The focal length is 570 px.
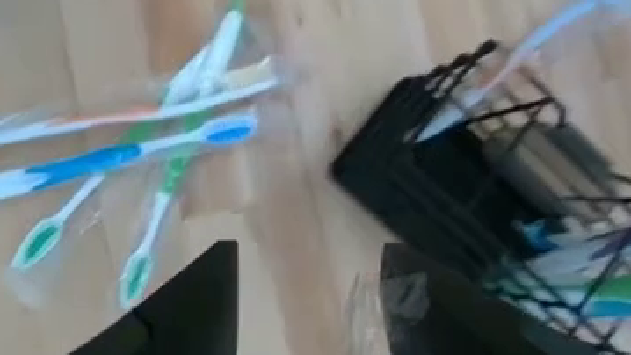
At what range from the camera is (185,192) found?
322 millimetres

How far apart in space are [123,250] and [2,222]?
6.6 cm

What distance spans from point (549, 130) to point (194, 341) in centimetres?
25.5

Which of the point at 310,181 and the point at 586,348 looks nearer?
the point at 586,348

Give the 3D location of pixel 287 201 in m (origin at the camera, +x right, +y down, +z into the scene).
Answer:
(-0.017, 0.014, 0.340)

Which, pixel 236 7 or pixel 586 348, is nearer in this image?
pixel 586 348

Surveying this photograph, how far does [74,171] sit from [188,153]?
0.063m

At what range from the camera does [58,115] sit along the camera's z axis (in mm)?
304

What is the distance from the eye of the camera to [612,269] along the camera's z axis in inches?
11.12

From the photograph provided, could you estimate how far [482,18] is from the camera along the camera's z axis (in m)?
0.386

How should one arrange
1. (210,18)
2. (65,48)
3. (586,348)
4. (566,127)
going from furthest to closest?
(210,18), (65,48), (566,127), (586,348)

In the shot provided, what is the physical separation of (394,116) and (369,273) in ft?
0.313

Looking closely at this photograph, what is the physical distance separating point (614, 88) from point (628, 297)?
199 mm

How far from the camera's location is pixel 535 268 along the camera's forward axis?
0.329m

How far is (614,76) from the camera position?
0.414 metres

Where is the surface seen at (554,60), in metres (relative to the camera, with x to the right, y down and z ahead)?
(0.159, -0.079, 0.400)

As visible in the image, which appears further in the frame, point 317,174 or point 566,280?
point 317,174

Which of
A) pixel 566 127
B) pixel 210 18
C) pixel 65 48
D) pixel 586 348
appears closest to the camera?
pixel 586 348

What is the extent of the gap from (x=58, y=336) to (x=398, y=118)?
224 mm

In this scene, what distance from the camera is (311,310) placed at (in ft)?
1.118

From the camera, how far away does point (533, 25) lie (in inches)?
15.64

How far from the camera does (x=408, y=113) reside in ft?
1.104

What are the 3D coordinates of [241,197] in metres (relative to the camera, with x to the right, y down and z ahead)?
(-0.044, 0.012, 0.332)
